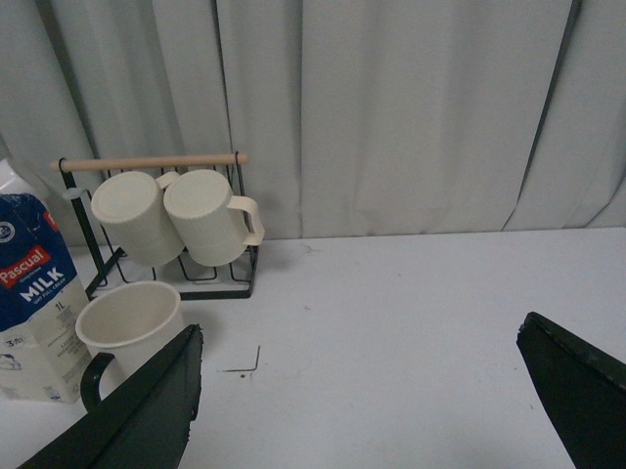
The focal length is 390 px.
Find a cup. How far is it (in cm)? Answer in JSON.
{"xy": [127, 327], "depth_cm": 41.3}
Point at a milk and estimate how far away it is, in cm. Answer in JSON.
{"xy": [34, 293], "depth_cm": 33.3}
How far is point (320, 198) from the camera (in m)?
0.595
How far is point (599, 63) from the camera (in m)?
0.476
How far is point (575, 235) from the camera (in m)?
0.645
